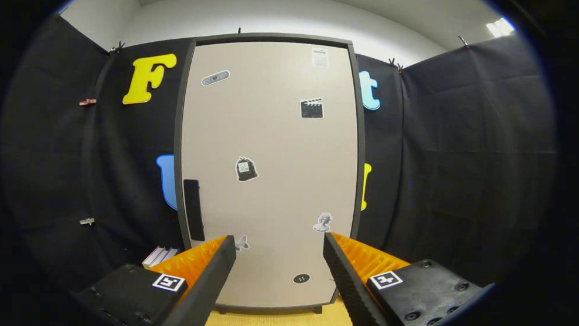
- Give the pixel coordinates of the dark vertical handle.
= (193, 209)
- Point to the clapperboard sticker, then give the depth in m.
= (311, 108), 0.398 m
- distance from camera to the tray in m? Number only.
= Tray not visible
